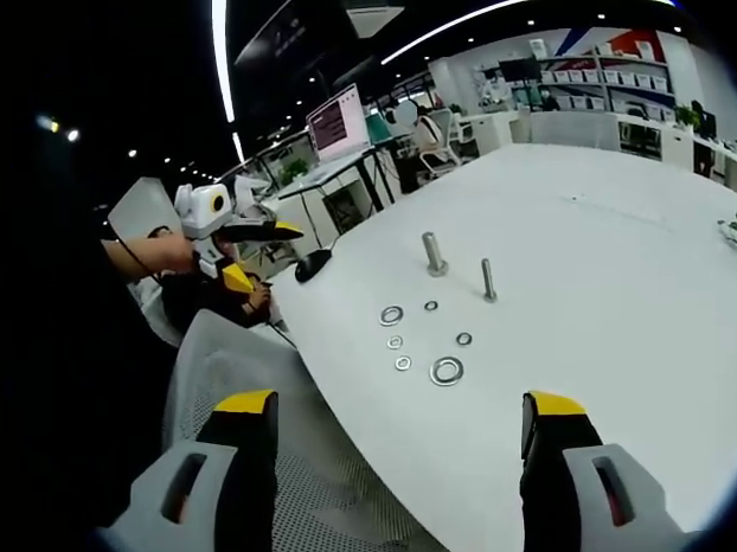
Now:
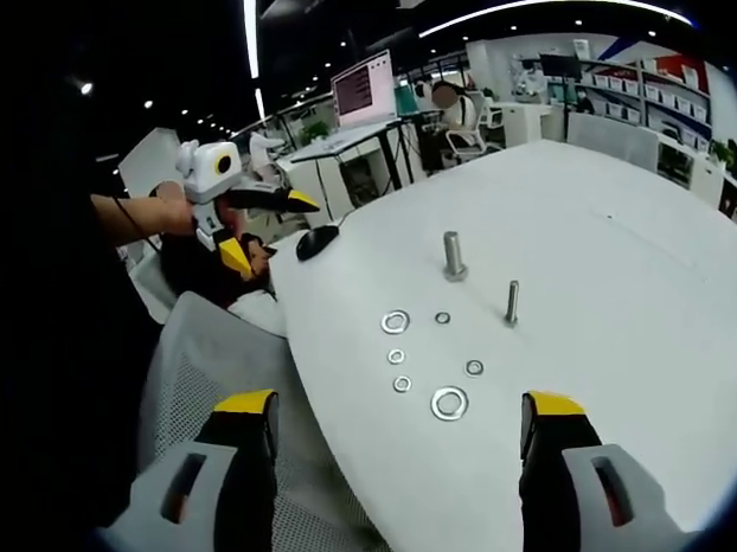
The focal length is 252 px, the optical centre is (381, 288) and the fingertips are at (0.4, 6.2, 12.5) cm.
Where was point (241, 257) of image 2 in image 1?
[244, 279]
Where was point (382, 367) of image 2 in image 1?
[383, 353]
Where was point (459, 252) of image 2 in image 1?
[437, 249]
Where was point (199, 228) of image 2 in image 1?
[202, 259]
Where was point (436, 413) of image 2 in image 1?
[435, 381]
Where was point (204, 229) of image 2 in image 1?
[206, 259]
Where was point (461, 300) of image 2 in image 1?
[445, 289]
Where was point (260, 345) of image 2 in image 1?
[272, 357]
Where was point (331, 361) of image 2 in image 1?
[338, 358]
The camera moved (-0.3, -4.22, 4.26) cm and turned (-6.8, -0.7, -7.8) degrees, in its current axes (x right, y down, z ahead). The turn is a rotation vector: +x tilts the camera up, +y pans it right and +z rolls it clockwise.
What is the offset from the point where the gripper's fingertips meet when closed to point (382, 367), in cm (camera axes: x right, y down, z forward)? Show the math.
Same point in image 1: (383, 353)
Lens distortion: small
Without the rotation = (383, 353) rotated by (6.8, 0.7, 7.8) degrees = (379, 322)
Shift in y = 322 - 367 = -45 px
Pixels from centre = 322 - 288 = 34 px
Depth = (focal length * move down - pixels from centre * move ahead) / shift = (252 * (-4.22) - 34 * 4.26) / (-45) = (-1063.44 - 144.84) / (-45) = -1208.28 / (-45) = 26.9 cm
Right of the camera: about 0.1 cm
Down from the camera: about 8.7 cm
From the fingertips = (right, down, depth) - fingertips = (0.1, 8.7, 26.9) - (0.4, 6.2, 12.5) = (-0.3, 2.5, 14.4) cm
Would closing now pinch that exact spot? no
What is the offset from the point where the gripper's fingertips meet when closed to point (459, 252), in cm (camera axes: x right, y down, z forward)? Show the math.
Same point in image 1: (437, 249)
Lens distortion: small
Without the rotation = (437, 249) rotated by (6.8, 0.7, 7.8) degrees = (449, 226)
Shift in y = 226 - 252 = -26 px
Pixels from centre = 226 - 288 = -62 px
Depth = (focal length * move down - pixels from centre * move ahead) / shift = (252 * (-4.22) - (-62) * 4.26) / (-26) = (-1063.44 - (-264.12)) / (-26) = -799.32 / (-26) = 30.7 cm
Right of the camera: about 9.8 cm
Down from the camera: about -4.6 cm
From the fingertips = (right, down, depth) - fingertips = (9.8, -4.6, 30.7) - (0.4, 6.2, 12.5) = (9.4, -10.8, 18.2) cm
Would closing now pinch that exact spot? no
